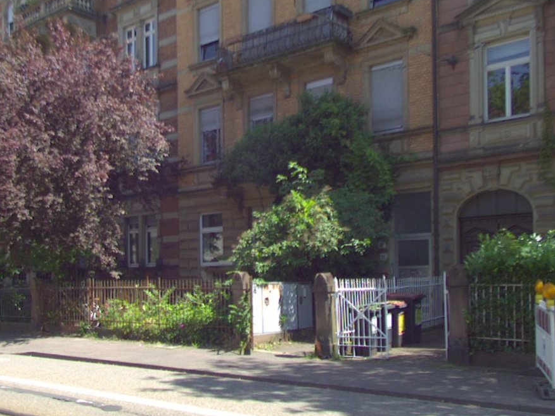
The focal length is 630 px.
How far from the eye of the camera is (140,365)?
36.6 feet

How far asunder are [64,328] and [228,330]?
5.59 metres

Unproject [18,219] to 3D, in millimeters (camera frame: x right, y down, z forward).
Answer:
(-6497, 246, 15287)

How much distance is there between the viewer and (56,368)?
1087 cm

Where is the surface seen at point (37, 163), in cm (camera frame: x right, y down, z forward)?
(-616, -115, 1580)

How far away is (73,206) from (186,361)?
710cm

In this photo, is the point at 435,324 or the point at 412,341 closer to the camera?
the point at 412,341

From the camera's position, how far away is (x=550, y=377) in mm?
9060

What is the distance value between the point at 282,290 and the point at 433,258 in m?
4.89

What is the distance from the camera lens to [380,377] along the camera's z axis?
30.5 feet

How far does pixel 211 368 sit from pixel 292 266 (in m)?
5.18

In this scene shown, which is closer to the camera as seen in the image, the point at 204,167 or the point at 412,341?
the point at 412,341

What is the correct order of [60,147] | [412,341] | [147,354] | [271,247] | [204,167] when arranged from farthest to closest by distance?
[204,167]
[60,147]
[271,247]
[412,341]
[147,354]

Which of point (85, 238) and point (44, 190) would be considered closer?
point (85, 238)

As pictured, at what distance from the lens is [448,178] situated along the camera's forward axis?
1725 cm

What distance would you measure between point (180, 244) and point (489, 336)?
45.3 feet

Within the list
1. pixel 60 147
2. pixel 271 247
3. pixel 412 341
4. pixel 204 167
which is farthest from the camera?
pixel 204 167

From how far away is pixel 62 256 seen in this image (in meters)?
17.2

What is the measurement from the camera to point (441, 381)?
889 centimetres

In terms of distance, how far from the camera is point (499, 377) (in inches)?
360

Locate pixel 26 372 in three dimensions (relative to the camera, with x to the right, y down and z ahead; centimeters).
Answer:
(-428, 272, 1019)

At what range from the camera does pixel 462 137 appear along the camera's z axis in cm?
1718

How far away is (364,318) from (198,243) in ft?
37.2
